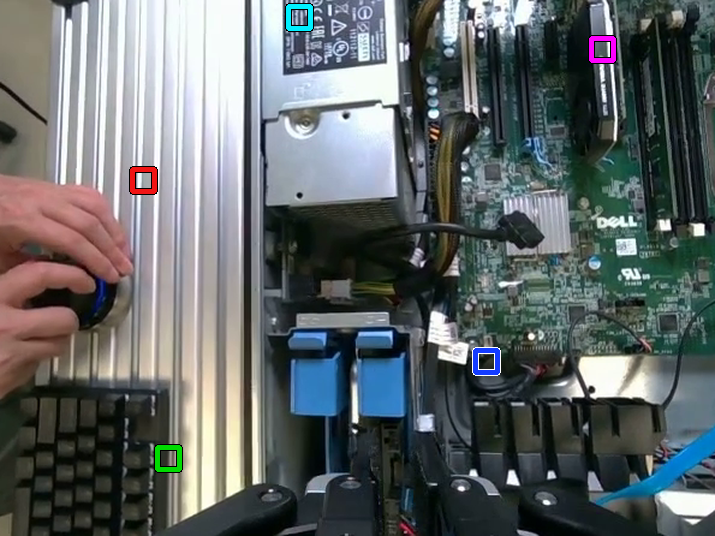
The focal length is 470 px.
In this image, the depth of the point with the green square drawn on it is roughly 40 cm.
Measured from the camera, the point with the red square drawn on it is 43 cm away.
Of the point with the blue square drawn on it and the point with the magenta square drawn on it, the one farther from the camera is the point with the blue square drawn on it.
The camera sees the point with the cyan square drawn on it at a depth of 23 cm.
